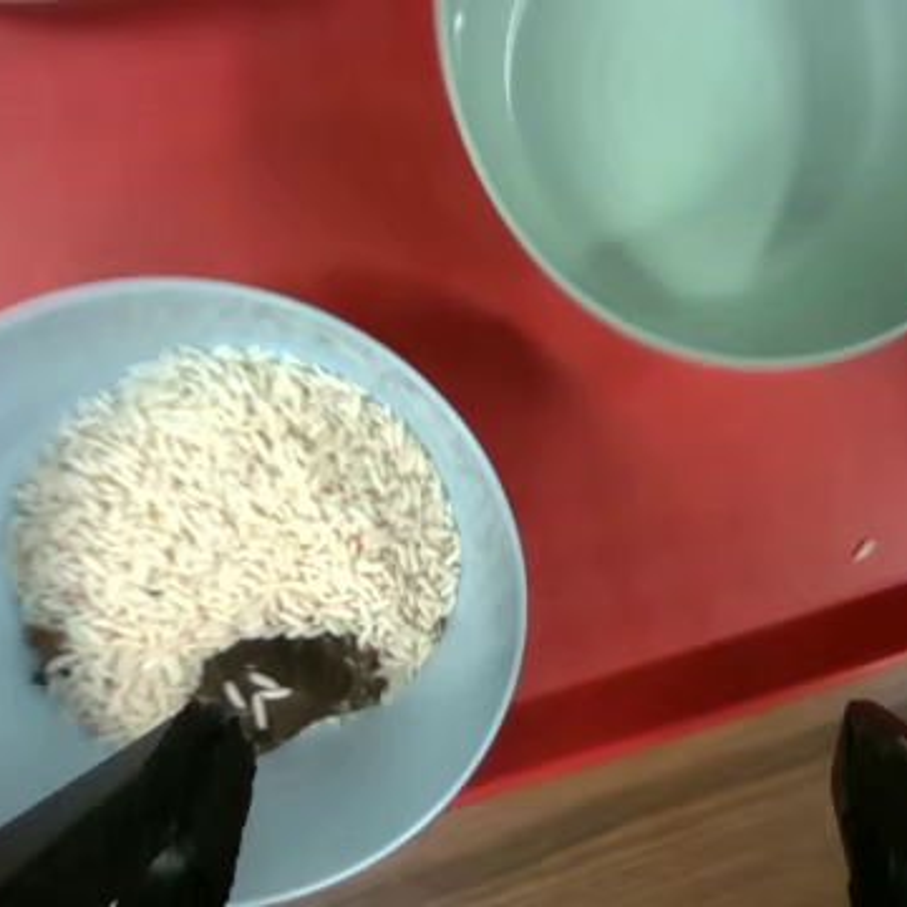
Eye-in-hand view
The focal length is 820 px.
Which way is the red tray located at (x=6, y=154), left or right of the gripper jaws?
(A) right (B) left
(B)
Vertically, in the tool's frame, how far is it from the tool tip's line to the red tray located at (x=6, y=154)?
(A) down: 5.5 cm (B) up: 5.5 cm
(B)
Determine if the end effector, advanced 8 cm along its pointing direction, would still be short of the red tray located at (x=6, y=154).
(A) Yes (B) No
(A)
